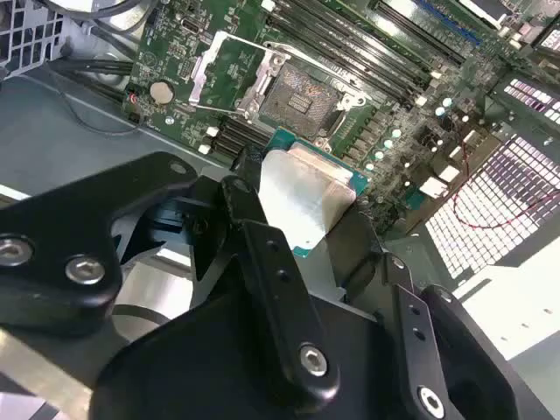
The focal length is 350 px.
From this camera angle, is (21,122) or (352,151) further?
(352,151)

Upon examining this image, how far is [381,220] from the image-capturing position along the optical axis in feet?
1.276

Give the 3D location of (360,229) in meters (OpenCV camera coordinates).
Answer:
(0.032, 0.008, 0.135)

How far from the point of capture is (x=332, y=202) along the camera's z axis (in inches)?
5.79

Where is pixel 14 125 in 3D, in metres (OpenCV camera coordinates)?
(-0.192, -0.060, 0.250)

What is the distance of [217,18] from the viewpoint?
0.277 m

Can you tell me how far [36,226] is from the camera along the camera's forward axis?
0.063 metres

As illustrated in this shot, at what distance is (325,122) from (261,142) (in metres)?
0.064

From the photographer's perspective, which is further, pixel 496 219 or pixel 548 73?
pixel 496 219

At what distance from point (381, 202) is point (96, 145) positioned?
0.915 feet

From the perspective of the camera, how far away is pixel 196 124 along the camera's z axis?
1.079 ft

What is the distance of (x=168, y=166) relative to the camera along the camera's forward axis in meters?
0.100

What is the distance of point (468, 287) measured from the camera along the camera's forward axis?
0.257 meters

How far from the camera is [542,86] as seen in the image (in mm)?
261

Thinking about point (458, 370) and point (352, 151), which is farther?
point (352, 151)

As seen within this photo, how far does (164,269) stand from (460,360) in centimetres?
18.4

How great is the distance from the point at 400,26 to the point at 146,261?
260 millimetres

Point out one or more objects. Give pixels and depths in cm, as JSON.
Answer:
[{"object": "cpu", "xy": [306, 197], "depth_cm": 14.5}, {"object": "cover", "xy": [199, 82], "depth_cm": 26.0}]
